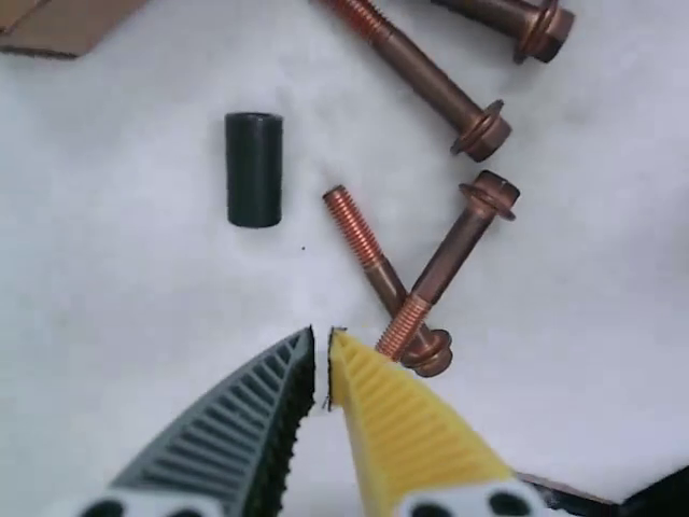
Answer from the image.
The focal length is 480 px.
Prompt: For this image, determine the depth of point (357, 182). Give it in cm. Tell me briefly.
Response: It's about 16.7 centimeters away.

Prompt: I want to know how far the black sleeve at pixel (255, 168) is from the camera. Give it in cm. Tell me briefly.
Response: Looks like 15.2 centimeters.

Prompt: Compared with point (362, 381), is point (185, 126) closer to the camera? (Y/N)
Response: N

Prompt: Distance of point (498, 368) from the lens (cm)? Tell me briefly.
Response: Its depth is about 18.7 centimeters.

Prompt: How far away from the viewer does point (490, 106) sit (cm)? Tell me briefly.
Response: Roughly 15.0 centimeters.

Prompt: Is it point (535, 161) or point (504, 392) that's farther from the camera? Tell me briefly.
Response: It's point (504, 392).

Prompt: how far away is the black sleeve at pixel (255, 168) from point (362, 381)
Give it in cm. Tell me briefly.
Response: About 7.8 centimeters.

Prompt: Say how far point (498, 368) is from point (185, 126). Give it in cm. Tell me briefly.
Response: It comes to 14.4 centimeters.

